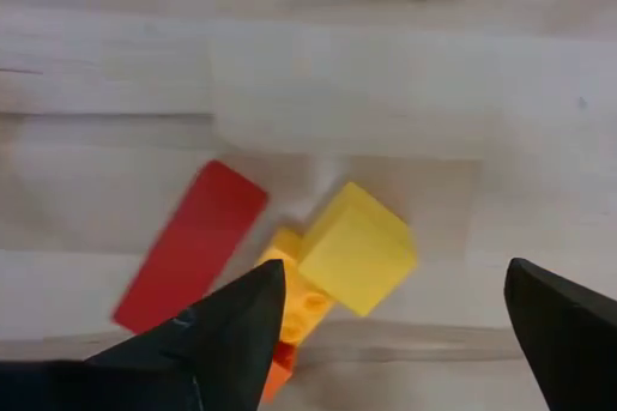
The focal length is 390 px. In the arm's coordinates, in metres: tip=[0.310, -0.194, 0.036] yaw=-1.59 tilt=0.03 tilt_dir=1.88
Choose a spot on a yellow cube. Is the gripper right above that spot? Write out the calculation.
Yellow cube: at (357, 252)
Where the gripper would land: (400, 250)
Gap right in the image: about -0.013 m
Gap up in the image: about 0.000 m
Image right, in the arm's axes = (cos(yaw), sin(yaw)) = (cos(-1.59), sin(-1.59)) = (-0.019, -1.000)
Image up, in the arm's axes = (-sin(yaw), cos(yaw)) = (1.000, -0.019)
Move = gap right * image right + gap up * image up = -0.013 * (-0.019, -1.000) + 0.000 * (1.000, -0.019) = (0.000, 0.013) m
Goal = tip + move = (0.310, -0.194) + (0.000, 0.013) = (0.310, -0.181) m
Distance to move = sqrt(0.000^2 + 0.013^2) = 0.013 m
Lined up (within 0.02 m)? 0.013 < 0.02, so yes
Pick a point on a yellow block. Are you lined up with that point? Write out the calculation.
Yellow block: at (309, 304)
Where the gripper would land: (400, 250)
Gap right in the image: about -0.031 m
Gap up in the image: about -0.027 m
Image right, in the arm's axes = (cos(yaw), sin(yaw)) = (cos(-1.59), sin(-1.59)) = (-0.019, -1.000)
Image up, in the arm's axes = (-sin(yaw), cos(yaw)) = (1.000, -0.019)
Move = gap right * image right + gap up * image up = -0.031 * (-0.019, -1.000) + (-0.027) * (1.000, -0.019) = (-0.026, 0.032) m
Goal = tip + move = (0.310, -0.194) + (-0.026, 0.032) = (0.284, -0.162) m
Distance to move = sqrt((-0.026)^2 + 0.032^2) = 0.041 m
Lined up (within 0.02 m)? 0.041 >= 0.02, so no
